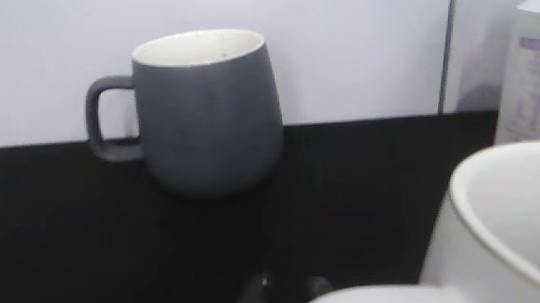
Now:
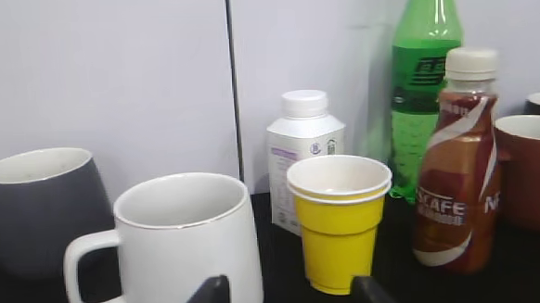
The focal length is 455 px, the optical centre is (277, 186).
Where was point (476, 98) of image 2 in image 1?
out of view
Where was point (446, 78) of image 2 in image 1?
out of view
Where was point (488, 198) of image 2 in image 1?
out of view
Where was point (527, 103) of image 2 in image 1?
out of view
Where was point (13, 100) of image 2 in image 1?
out of view
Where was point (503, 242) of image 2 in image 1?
out of view
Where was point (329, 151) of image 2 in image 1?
out of view
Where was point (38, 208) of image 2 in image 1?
[199, 103]
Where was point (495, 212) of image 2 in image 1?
out of view
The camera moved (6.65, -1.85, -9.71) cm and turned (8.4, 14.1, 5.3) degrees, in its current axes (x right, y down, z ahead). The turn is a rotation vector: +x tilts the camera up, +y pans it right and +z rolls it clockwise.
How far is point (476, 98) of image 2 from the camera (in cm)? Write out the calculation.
In image 1: out of view, so can't triangulate
Estimated depth ≈ 29.8 cm
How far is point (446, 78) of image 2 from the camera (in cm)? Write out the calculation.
In image 1: out of view, so can't triangulate
Estimated depth ≈ 30.9 cm
